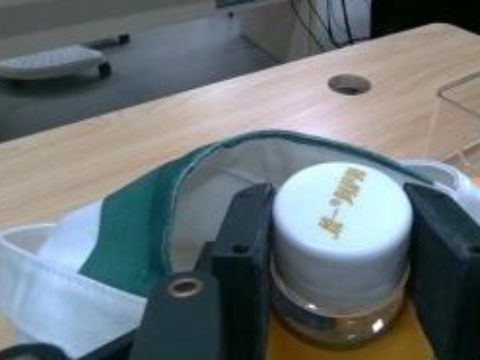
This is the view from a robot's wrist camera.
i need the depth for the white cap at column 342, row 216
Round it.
I'd say 3 in.
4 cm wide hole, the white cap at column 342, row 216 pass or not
Yep
